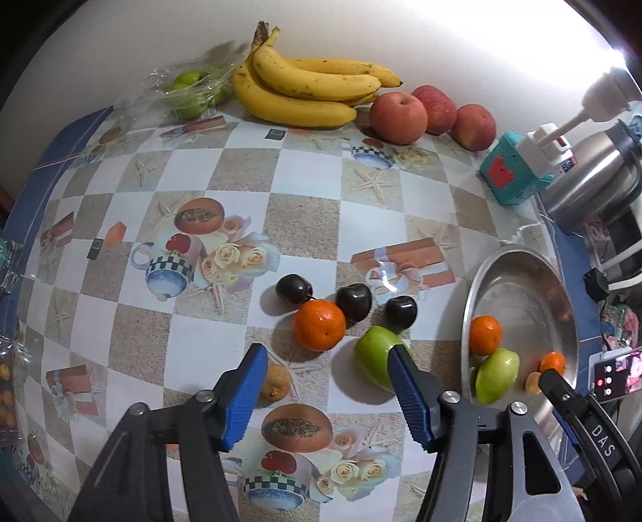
- Which horizontal direction in the camera image points from the small brown round fruit seen at x=277, y=383 toward the green fruit seen at x=498, y=372: left or right?
[A] left
[B] right
- [B]
- If the orange seen at x=319, y=321 were exchanged with the green fruit seen at x=498, y=372, would the orange seen at x=319, y=321 have to travel rightward in the camera's view?
[A] yes
[B] no
- [A]
